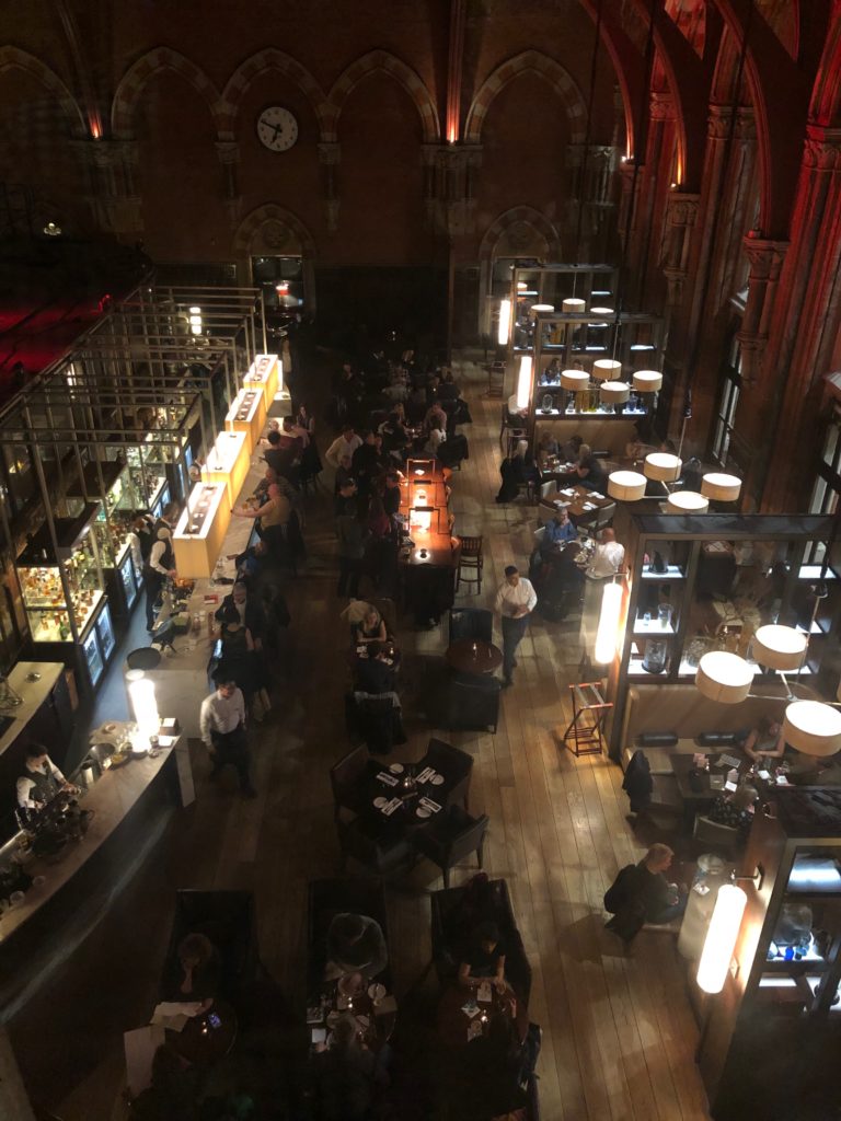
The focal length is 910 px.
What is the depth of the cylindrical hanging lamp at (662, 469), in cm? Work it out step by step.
Edge pixels: (643, 467), (681, 467)
Real size ≈ 34.6 cm
Size in the image = 681 - 643 = 38 px
Depth = focal length · real size / size in the image = 910 · 34.6 / 38 = 828.6 cm
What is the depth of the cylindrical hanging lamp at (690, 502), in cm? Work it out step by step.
Edge pixels: (666, 501), (708, 501)
Real size ≈ 35.3 cm
Size in the image = 708 - 666 = 42 px
Depth = focal length · real size / size in the image = 910 · 35.3 / 42 = 764.8 cm
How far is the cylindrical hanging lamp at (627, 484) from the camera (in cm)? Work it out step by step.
Edge pixels: (607, 486), (646, 486)
Real size ≈ 36.4 cm
Size in the image = 646 - 607 = 39 px
Depth = focal length · real size / size in the image = 910 · 36.4 / 39 = 849.3 cm
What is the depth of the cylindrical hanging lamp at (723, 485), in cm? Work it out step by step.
Edge pixels: (700, 487), (741, 487)
Real size ≈ 36.1 cm
Size in the image = 741 - 700 = 41 px
Depth = focal length · real size / size in the image = 910 · 36.1 / 41 = 801.2 cm
